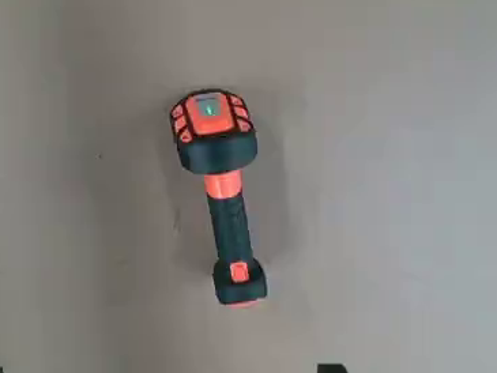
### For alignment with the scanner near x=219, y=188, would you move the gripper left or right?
right

